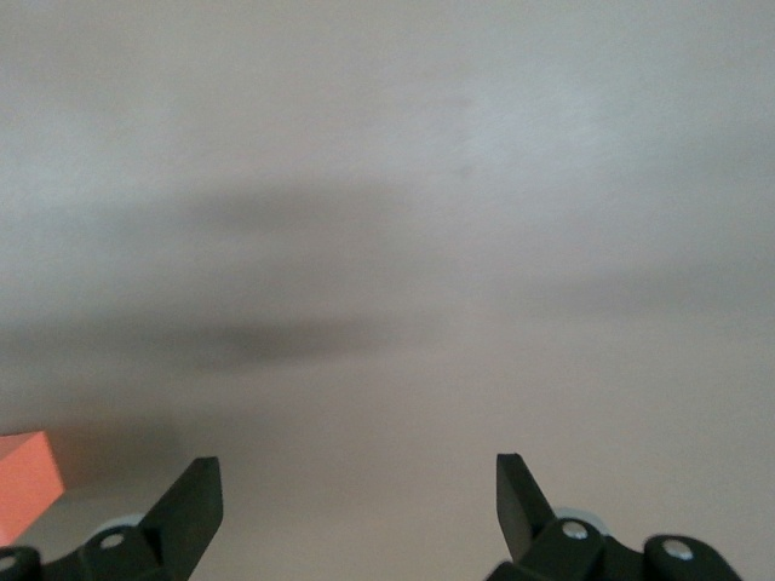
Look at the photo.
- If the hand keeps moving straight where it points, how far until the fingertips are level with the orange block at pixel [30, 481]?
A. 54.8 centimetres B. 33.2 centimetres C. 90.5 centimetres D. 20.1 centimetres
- D.
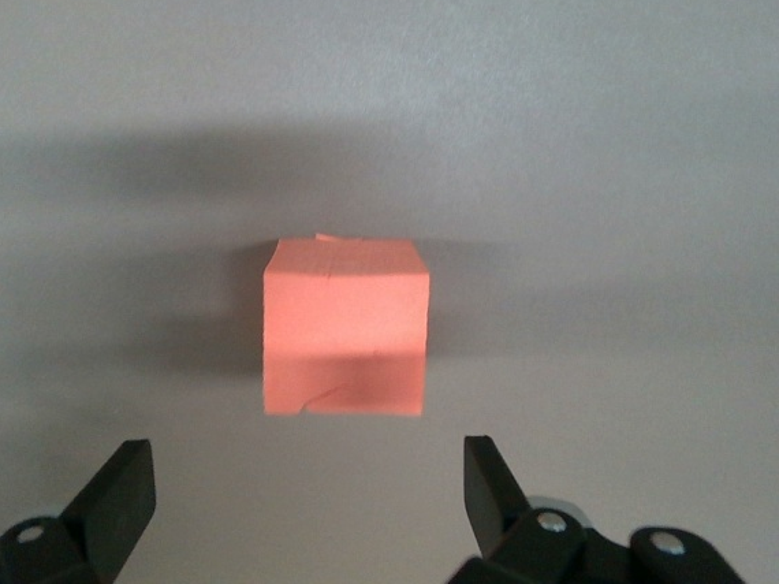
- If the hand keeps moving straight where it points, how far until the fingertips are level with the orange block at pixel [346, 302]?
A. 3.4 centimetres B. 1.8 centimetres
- A.
